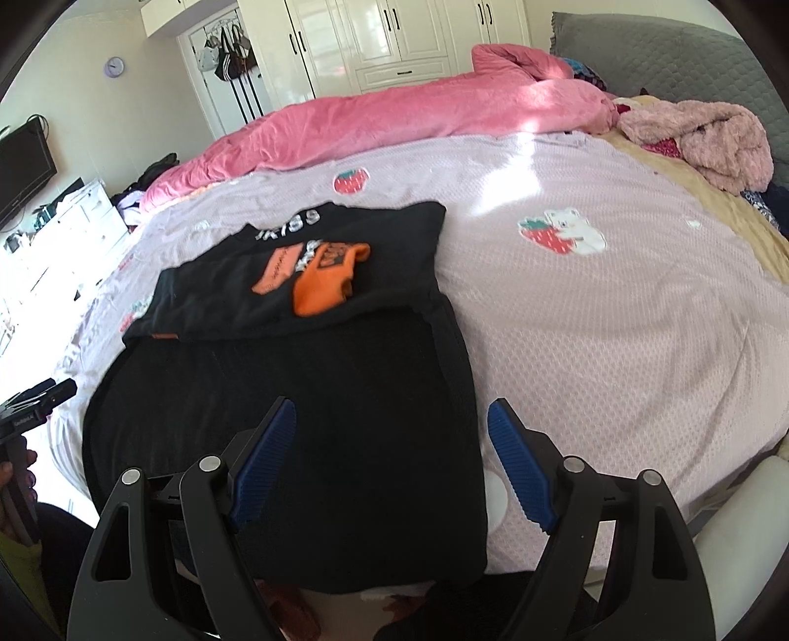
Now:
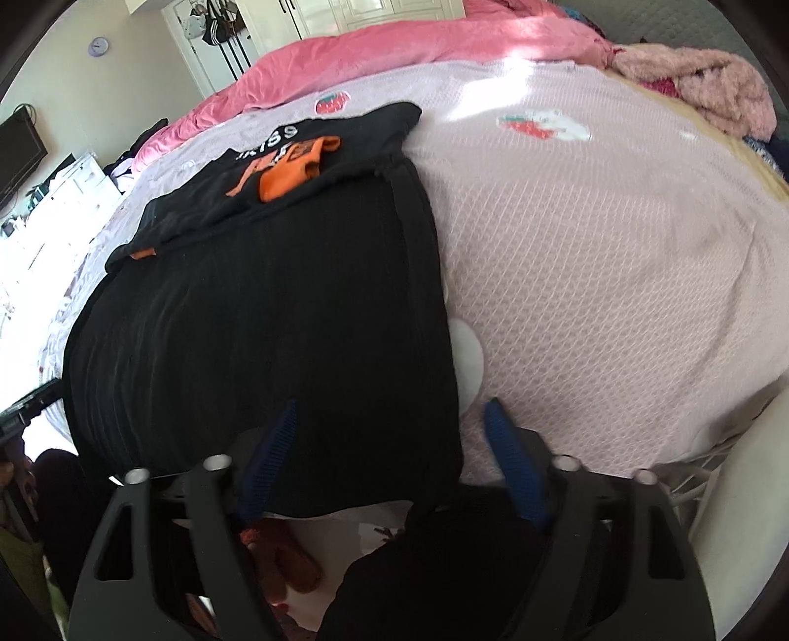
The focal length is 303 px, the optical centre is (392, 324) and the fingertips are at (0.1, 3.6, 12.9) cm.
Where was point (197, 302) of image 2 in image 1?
[243, 422]
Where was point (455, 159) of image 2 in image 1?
[485, 289]
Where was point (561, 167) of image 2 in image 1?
[581, 296]
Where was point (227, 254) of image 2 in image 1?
[267, 373]
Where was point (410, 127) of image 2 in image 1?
[437, 235]
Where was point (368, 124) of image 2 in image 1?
[396, 230]
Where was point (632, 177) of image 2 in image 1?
[643, 294]
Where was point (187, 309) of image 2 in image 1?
[232, 427]
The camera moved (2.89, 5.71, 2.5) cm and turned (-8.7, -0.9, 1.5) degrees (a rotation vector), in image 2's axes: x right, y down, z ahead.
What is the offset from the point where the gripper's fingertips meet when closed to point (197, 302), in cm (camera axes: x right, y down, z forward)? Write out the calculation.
In image 1: (243, 422)
Lens distortion: too large to triangulate
Estimated depth ≈ 17.2 cm
Right of the camera ≈ -13.0 cm
Down from the camera ≈ -1.5 cm
From the fingertips = (right, down, depth) - fingertips = (-13.0, -1.5, 17.2) - (0.1, 3.6, 12.9) = (-13.1, -5.1, 4.3) cm
Is that point where the fingertips would close? no
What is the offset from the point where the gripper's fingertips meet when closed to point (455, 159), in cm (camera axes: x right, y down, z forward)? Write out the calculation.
In image 1: (485, 289)
Lens distortion: too large to triangulate
Estimated depth ≈ 19.7 cm
Right of the camera ≈ 4.7 cm
Down from the camera ≈ -12.2 cm
From the fingertips = (right, down, depth) - fingertips = (4.7, -12.2, 19.7) - (0.1, 3.6, 12.9) = (4.6, -15.8, 6.8) cm
Is that point where the fingertips would close? no
